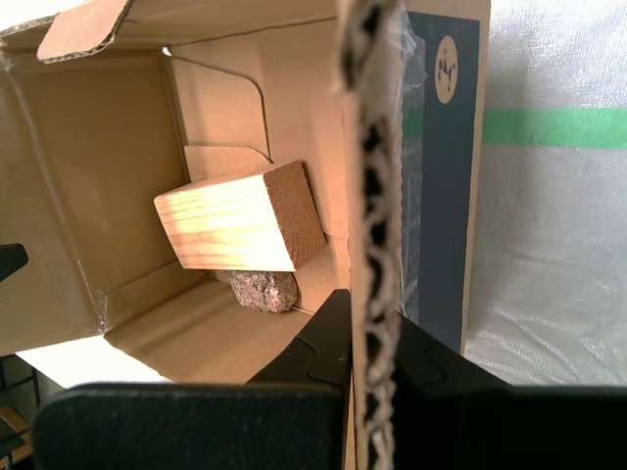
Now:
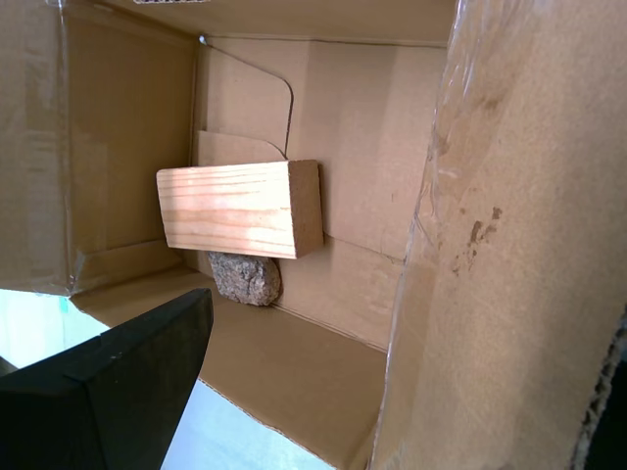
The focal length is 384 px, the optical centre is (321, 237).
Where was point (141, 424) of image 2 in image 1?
on the gripper
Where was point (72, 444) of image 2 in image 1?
on the gripper
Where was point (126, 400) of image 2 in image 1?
on the gripper
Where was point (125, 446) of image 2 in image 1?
on the gripper
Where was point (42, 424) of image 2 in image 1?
on the gripper
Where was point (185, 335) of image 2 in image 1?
on the gripper
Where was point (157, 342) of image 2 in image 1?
on the gripper
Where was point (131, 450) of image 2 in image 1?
on the gripper
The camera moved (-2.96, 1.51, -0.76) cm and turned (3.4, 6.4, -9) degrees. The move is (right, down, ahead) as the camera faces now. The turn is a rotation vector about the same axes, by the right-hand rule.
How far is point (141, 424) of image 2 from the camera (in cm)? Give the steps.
Match in image 1: it moves with the camera, so can't triangulate
Depth ~ 7.3 cm
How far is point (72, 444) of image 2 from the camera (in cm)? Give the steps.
Match in image 1: it moves with the camera, so can't triangulate
Depth ~ 5.6 cm
